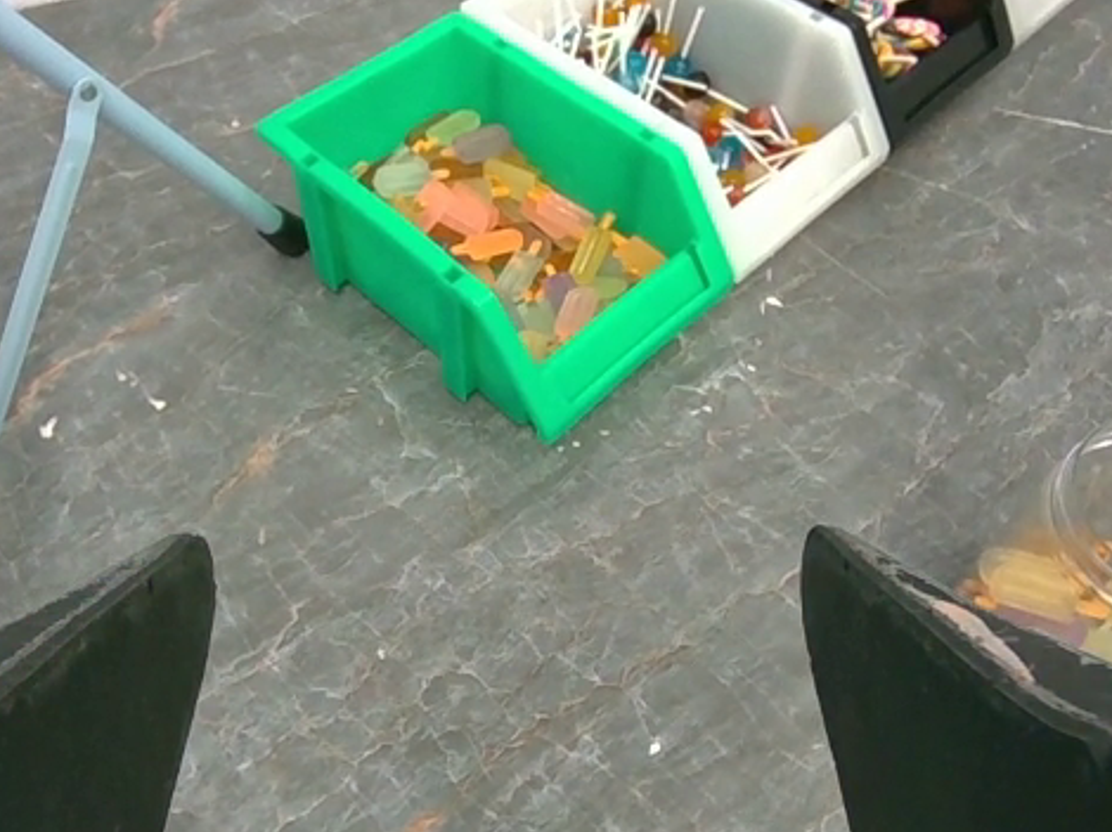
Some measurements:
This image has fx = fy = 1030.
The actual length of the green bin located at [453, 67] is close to one hundred eighty-four millimetres.
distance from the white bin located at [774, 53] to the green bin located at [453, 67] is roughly one hundred fifty-nine millimetres
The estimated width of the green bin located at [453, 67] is one hundred thirty millimetres.
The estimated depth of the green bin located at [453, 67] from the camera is four hundred eighty-seven millimetres.
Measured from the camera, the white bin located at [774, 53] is five hundred four millimetres away.
